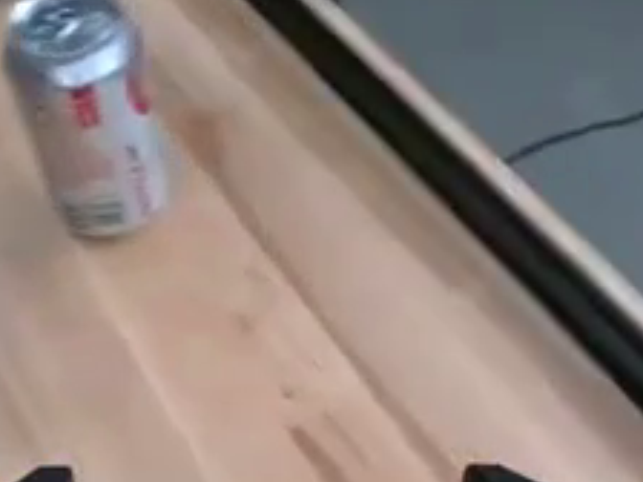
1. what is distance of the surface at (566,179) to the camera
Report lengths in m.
Looks like 1.739 meters.
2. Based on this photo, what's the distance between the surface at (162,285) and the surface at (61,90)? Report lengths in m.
Straight line: 0.116 meters.
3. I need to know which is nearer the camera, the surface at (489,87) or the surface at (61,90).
The surface at (61,90) is nearer.
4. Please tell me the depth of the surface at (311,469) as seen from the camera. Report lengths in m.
It's roughly 0.415 meters from the lens.
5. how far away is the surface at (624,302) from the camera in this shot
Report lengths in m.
0.461 meters from the camera.
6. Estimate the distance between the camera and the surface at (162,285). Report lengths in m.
That's 0.483 meters.
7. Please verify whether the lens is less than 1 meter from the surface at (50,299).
yes
